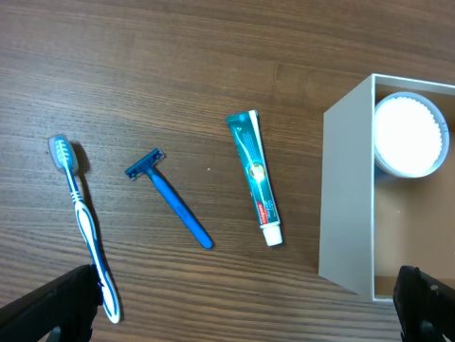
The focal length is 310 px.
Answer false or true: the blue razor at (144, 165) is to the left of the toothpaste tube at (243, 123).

True.

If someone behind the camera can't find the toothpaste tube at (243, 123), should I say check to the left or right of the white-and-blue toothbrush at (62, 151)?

Right.

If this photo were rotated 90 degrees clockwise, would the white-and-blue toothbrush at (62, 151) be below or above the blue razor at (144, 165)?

Above.

